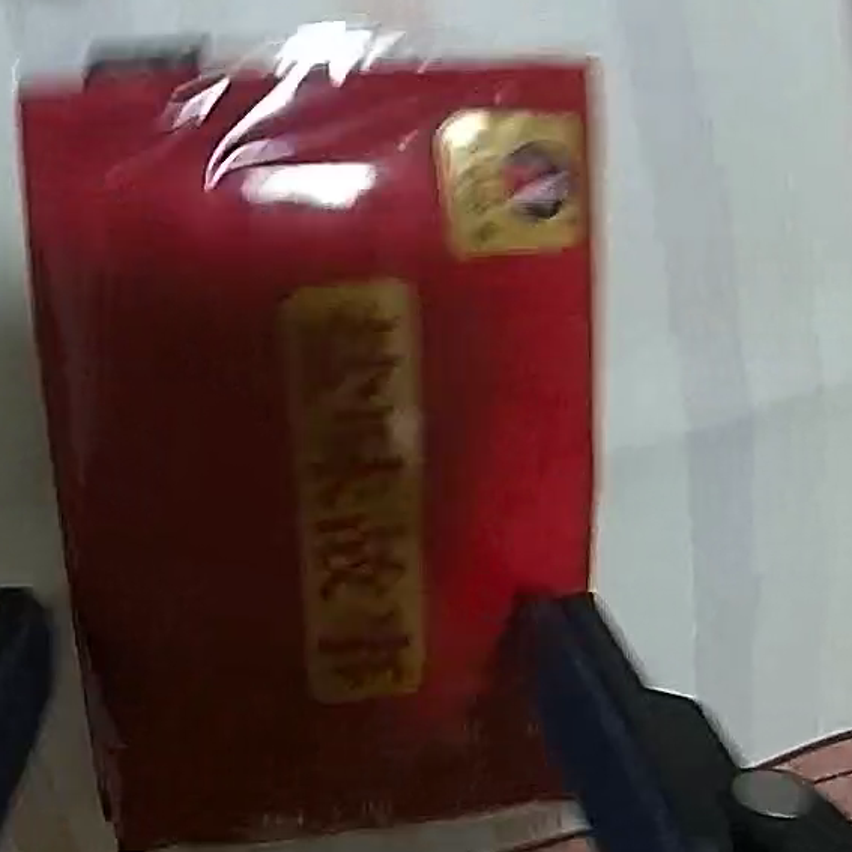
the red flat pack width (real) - 6.3cm
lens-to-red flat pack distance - 10.1cm
